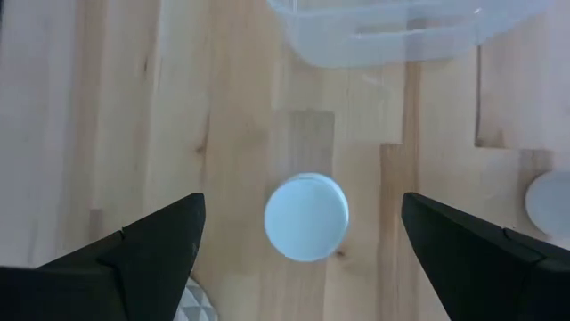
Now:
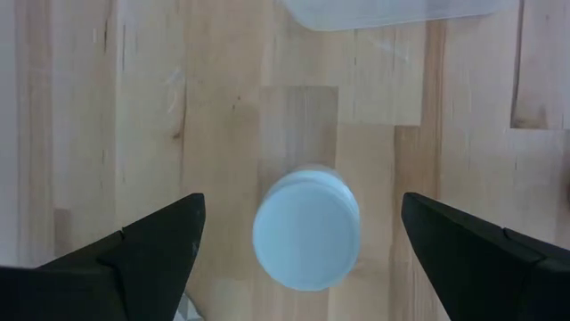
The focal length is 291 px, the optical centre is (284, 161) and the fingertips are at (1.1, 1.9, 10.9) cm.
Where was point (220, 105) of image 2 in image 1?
[237, 124]
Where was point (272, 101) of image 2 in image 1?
[279, 122]
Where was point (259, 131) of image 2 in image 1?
[268, 146]
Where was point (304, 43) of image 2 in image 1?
[306, 76]
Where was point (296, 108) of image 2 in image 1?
[299, 128]
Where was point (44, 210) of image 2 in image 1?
[82, 210]
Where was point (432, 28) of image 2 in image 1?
[410, 67]
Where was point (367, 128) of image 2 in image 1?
[358, 145]
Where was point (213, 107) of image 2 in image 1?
[231, 126]
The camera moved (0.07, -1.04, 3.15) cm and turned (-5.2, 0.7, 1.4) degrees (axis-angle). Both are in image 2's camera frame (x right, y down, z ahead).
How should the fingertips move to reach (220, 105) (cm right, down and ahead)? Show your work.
Match in image 1: (237, 124)
Lens distortion: small
Without the rotation = (237, 124) rotated by (5.2, -0.7, -1.4) degrees = (231, 98)
Shift in x = 231 - 220 = 11 px
Pixels from centre = 231 - 284 = -53 px
Depth = (focal length × move right - pixels from centre × move ahead) / shift = (291 × 0.07 - (-53) × 3.15) / 11 = (20.37 - (-166.95)) / 11 = 187.32 / 11 = 17.0 cm
Right of the camera = (x - centre x) × depth / focal length = (220 - 284) × 17.0 / 291 = -3.7 cm
Down from the camera = (y - centre y) × depth / focal length = (105 - 161) × 17.0 / 291 = -3.3 cm
Offset = (right, down, depth) - fingertips = (-3.7, -3.3, 17.0) - (1.1, 1.9, 10.9) = (-4.8, -5.2, 6.1) cm
Between the fingers? no
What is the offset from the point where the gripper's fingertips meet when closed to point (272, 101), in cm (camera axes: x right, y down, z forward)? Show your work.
Match in image 1: (279, 122)
Lens distortion: small
Without the rotation = (279, 122) rotated by (5.2, -0.7, -1.4) degrees = (274, 95)
Shift in y = 95 - 101 = -6 px, too small to triangulate
Depth by eye ≈ 15.9 cm
Right of the camera = (x - centre x) × depth / focal length = (272 - 284) × 15.9 / 291 = -0.7 cm
Down from the camera = (y - centre y) × depth / focal length = (101 - 161) × 15.9 / 291 = -3.3 cm
Offset = (right, down, depth) - fingertips = (-0.7, -3.3, 15.9) - (1.1, 1.9, 10.9) = (-1.8, -5.2, 5.0) cm
Between the fingers? no
